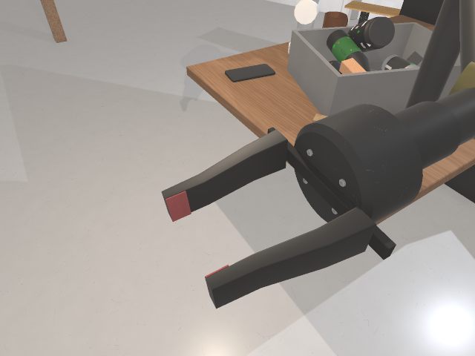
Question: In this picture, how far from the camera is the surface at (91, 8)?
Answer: 3.455 m

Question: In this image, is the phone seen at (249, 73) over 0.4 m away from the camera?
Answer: yes

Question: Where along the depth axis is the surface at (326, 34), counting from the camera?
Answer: 0.951 m

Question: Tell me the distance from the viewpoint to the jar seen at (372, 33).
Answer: 0.846 m

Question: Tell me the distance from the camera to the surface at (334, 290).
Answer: 1.148 m

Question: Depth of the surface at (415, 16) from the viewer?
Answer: 1.393 m

